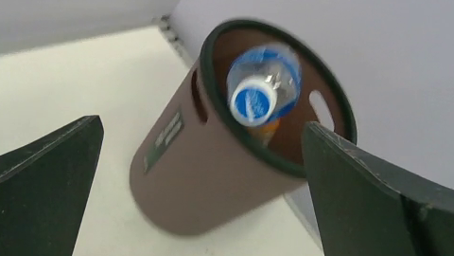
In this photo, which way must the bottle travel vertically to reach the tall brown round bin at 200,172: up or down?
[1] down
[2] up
1
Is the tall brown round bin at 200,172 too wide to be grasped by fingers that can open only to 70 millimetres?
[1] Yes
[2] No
1
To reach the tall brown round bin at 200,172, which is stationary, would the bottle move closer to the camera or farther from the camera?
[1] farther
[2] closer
1
